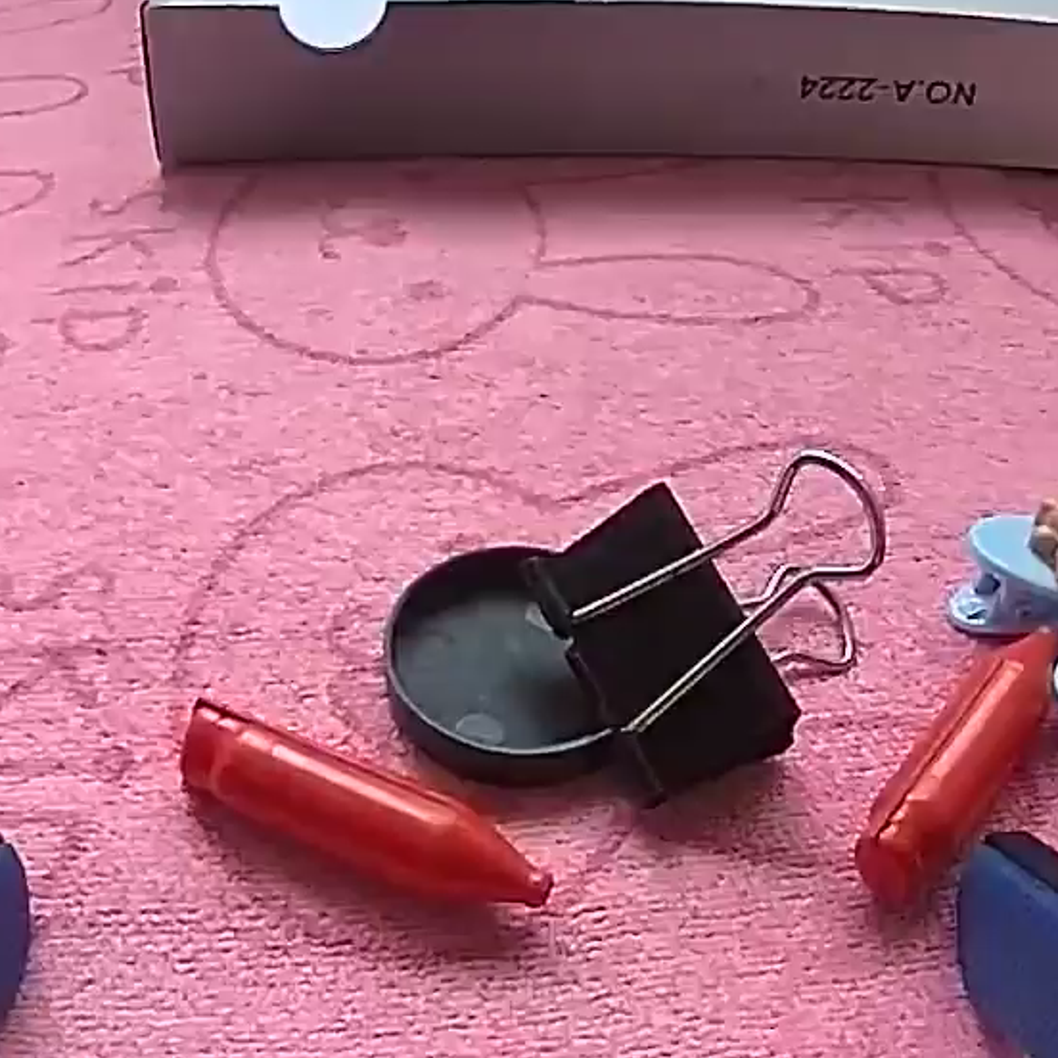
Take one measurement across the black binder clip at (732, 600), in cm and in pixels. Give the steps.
Physical span ≈ 3.0 cm
Edges: (676, 494), (796, 719)
Apparent span = sqrt((796 - 676)^2 + (719 - 494)^2) = 255 px
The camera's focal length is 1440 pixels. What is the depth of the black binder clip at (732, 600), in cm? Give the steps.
Distance from the camera = focal length * physical span / apparent span = 1440 * 3.0 / 255 = 16.9 cm
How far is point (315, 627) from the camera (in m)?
0.189
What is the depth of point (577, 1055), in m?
0.143
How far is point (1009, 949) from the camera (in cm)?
12.7
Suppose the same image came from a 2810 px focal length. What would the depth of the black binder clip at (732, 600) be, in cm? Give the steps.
Distance from the camera = focal length * physical span / apparent span = 2810 * 3.0 / 255 = 33.1 cm
